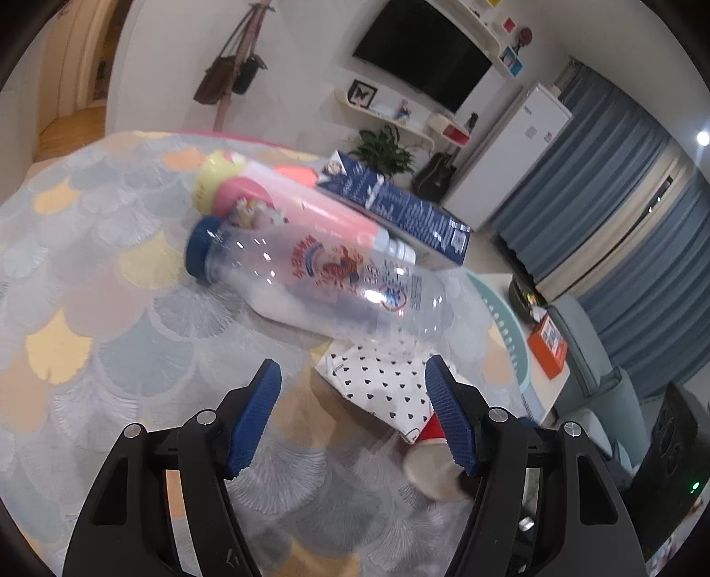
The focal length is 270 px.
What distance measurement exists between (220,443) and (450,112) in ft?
8.052

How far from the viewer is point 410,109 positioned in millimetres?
1732

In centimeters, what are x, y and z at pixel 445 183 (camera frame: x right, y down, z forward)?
(89.2, -110.7, 248.1)

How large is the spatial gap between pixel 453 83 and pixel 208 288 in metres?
2.277

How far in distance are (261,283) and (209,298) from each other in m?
0.045

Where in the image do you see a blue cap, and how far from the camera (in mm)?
(199, 248), 133 mm

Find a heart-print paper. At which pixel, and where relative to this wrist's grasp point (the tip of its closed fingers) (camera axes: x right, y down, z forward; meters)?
[381,386], offset (0.014, 0.015, 0.009)

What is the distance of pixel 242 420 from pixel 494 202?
2824 mm

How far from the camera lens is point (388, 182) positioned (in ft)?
0.636

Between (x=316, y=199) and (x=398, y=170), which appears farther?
(x=398, y=170)

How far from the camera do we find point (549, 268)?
2.243 meters

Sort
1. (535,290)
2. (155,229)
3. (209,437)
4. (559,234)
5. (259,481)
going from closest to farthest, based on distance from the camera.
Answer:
1. (209,437)
2. (259,481)
3. (155,229)
4. (559,234)
5. (535,290)

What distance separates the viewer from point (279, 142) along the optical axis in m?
1.564

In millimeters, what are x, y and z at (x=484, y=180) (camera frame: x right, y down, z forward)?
(1228, -1081, 2256)

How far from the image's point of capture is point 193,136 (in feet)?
0.779

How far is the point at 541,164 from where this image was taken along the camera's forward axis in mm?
2070

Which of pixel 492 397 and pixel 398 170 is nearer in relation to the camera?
pixel 492 397

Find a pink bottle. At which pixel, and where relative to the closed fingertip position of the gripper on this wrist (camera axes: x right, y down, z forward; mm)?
[292,199], offset (-42, -97, 40)

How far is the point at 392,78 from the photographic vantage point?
1440 millimetres

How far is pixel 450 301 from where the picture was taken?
0.268 meters

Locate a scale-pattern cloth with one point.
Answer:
(89, 284)

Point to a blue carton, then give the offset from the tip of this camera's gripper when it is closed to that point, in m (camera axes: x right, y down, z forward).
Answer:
(399, 208), offset (0.033, -0.098, 0.065)
